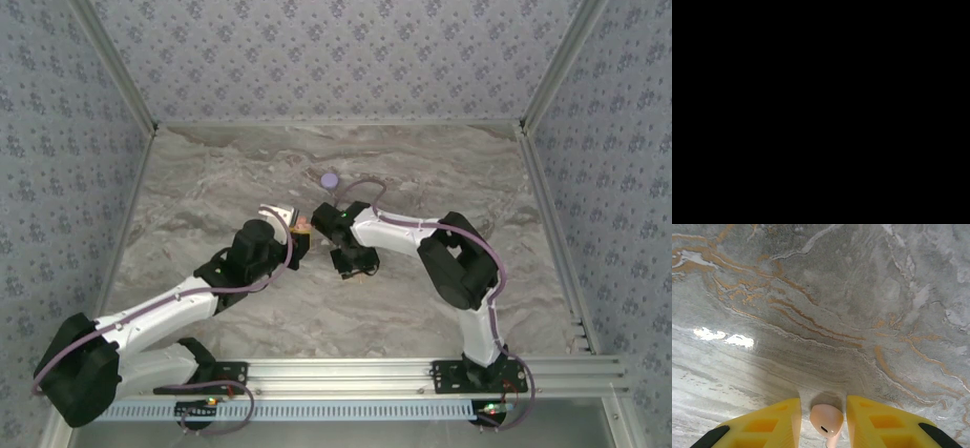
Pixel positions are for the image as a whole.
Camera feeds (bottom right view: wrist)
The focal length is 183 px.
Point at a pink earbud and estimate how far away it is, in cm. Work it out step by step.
Pixel: (825, 419)
Endpoints: (812, 426), (842, 426)
Span in the image = 842 - 812 = 30 px
True span ~ 1.5 cm
Depth = focal length * true span / span in the image = 183 * 1.5 / 30 = 9.2 cm
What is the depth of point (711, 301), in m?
0.068
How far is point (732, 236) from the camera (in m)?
0.060
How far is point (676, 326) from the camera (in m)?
0.071
